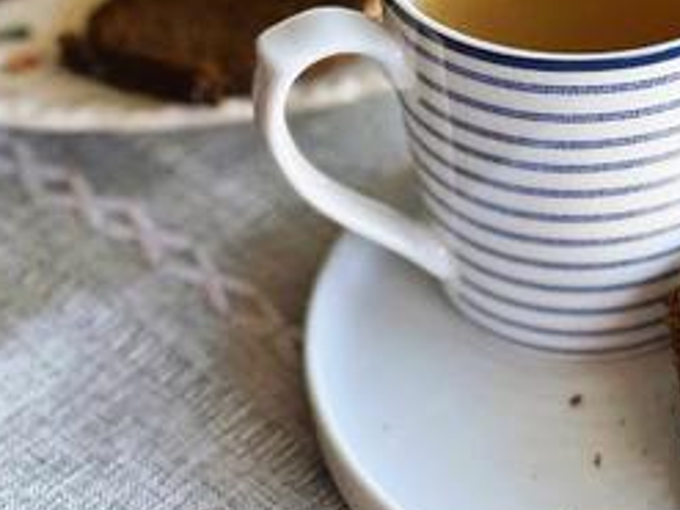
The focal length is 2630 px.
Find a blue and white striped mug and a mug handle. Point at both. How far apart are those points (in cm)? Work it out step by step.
Blue and white striped mug: pixel (549, 128), depth ≈ 51.3 cm
Mug handle: pixel (298, 166), depth ≈ 54.4 cm
Gap across the image ≈ 5.2 cm
Depth gap = 54.4 − 51.3 = 3.1 cm
Distance = √(gap across the image² + depth gap²) = √(5.2² + 3.1²) = 6.1 cm
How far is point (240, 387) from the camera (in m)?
0.571
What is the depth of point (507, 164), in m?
0.523
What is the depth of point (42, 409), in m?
0.570
